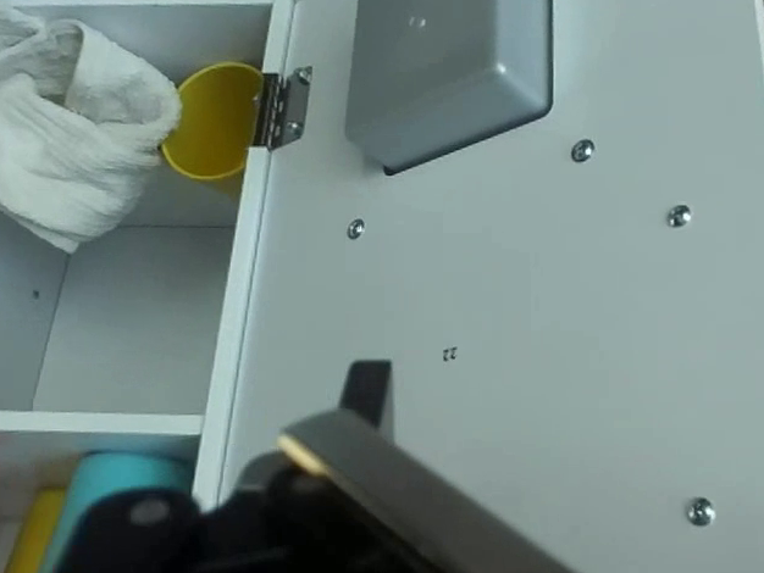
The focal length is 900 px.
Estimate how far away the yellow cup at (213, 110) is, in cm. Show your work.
Physical span ~ 7.3 cm
Endpoints: (197, 181), (225, 63)
Span in pixels = sqrt((225 - 197)**2 + (181 - 63)**2) = 121 px
Depth = focal length * physical span / span in pixels = 900 * 7.3 / 121 = 54.3 cm
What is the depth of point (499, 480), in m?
0.298
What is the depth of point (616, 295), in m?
0.295
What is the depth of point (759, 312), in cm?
26.3
